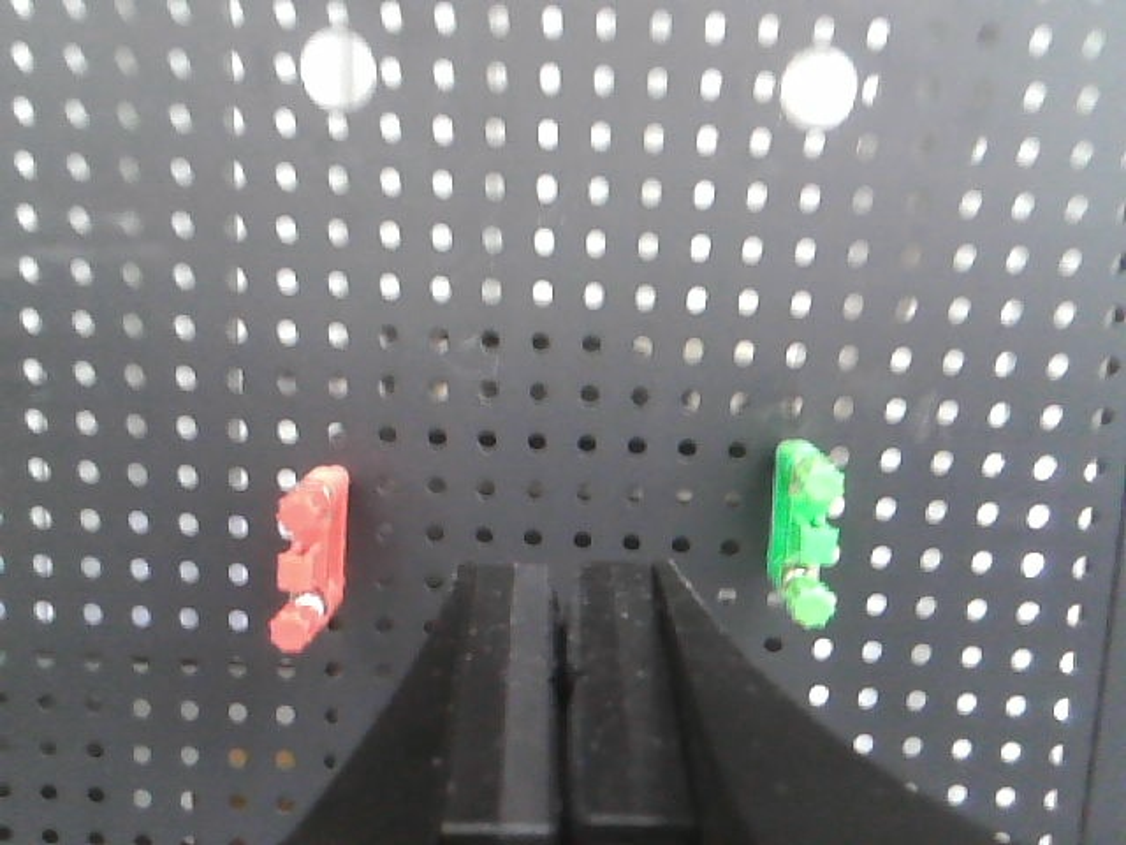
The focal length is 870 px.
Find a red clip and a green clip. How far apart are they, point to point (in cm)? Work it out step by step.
Red clip: pixel (310, 553), depth ≈ 25.6 cm
Green clip: pixel (806, 527), depth ≈ 25.7 cm
Difference in the image plane ≈ 14.5 cm
Depth difference = 25.7 - 25.6 = 0.1 cm
Total distance = sqrt(difference in the image plane^2 + depth difference^2) = sqrt(14.5^2 + 0.1^2) = 14.5 cm
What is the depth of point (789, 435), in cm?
28.2
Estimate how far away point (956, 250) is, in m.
0.275
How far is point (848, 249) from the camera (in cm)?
27.5
